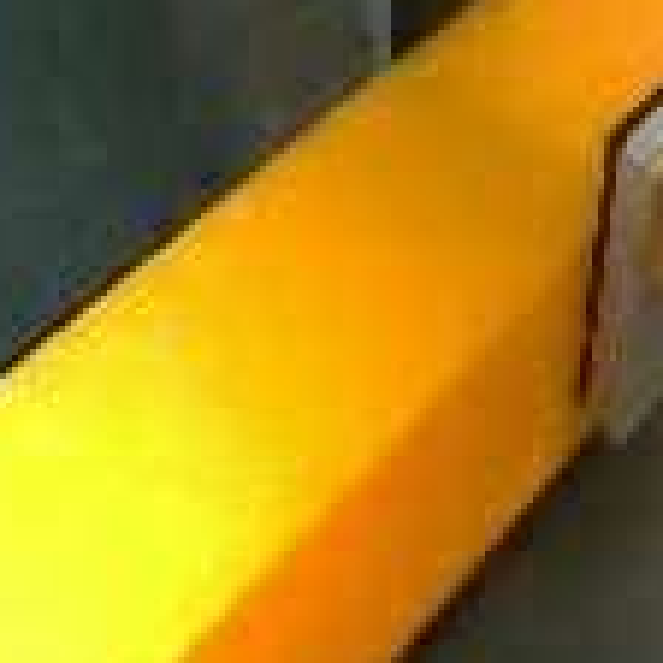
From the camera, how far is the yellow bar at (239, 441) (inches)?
approximately 4.1 inches
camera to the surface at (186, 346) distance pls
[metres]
approximately 0.111 metres
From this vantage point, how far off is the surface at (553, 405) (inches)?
approximately 4.9 inches
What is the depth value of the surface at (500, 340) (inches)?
approximately 4.3 inches
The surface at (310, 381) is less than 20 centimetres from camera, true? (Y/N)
Y
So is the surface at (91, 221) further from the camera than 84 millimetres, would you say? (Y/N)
Y
